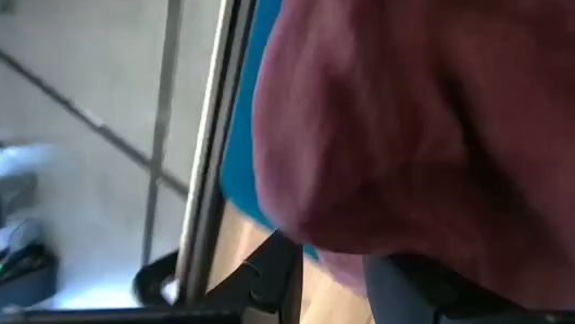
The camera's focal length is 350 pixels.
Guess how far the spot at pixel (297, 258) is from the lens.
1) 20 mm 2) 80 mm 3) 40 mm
2
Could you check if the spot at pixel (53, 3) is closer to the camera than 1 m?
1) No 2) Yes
1
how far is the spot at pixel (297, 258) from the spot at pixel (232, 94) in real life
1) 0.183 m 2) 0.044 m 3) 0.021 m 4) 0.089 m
1
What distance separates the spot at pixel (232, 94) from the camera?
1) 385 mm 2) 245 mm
2
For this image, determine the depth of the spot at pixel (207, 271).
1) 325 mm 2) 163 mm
1
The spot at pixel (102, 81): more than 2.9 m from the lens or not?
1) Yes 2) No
2
